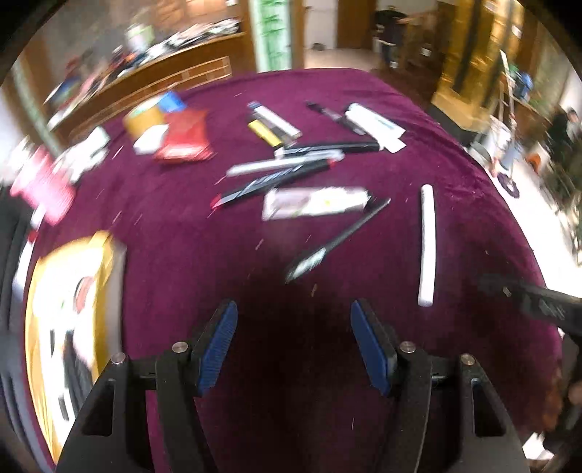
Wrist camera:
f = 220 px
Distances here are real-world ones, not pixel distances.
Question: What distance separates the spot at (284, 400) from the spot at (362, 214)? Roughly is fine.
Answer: 193 millimetres

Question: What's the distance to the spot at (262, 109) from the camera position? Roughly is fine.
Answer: 340 millimetres

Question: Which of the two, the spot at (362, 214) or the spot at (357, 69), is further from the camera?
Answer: the spot at (357, 69)

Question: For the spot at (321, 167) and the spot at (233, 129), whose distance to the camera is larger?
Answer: the spot at (233, 129)

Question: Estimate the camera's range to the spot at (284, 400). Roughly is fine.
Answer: 145 millimetres

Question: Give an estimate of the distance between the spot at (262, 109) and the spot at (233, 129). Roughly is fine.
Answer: 71 millimetres

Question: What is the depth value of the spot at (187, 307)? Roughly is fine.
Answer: 184 millimetres

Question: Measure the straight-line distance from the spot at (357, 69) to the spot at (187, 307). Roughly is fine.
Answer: 698 millimetres

